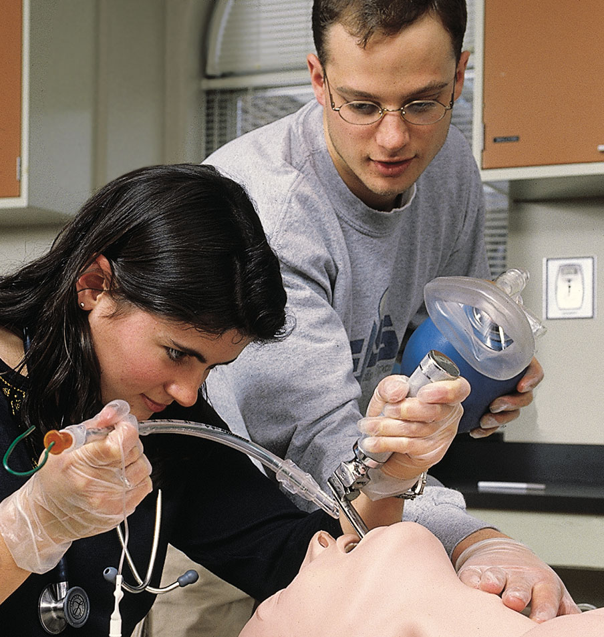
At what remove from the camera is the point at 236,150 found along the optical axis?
5.21ft

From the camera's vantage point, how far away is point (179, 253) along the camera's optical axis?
1096mm

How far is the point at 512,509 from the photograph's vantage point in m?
2.23

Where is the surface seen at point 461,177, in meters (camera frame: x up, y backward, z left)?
(0.30, -1.84, -0.34)

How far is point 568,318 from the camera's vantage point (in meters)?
2.74

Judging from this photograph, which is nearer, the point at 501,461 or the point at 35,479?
the point at 35,479

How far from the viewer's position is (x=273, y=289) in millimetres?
1181

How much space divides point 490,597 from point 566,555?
150 centimetres

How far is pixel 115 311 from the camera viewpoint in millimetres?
1123

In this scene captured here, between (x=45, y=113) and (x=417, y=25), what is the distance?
1725mm

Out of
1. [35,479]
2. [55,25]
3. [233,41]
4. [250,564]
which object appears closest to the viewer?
[35,479]

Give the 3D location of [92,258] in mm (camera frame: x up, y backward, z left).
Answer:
(79, -1134, 275)

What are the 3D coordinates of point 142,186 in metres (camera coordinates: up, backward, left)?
(0.18, -1.16, 0.21)

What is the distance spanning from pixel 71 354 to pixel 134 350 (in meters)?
0.09

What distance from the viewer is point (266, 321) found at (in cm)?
117

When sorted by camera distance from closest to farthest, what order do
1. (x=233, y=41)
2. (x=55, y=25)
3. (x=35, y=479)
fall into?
(x=35, y=479) < (x=55, y=25) < (x=233, y=41)

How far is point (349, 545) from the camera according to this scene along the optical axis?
984mm

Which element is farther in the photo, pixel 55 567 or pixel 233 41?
pixel 233 41

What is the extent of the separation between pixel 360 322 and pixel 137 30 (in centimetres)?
207

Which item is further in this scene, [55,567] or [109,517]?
[55,567]

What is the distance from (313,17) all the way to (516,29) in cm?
115

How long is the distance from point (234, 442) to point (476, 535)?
0.34m

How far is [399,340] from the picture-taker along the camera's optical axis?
1.73m
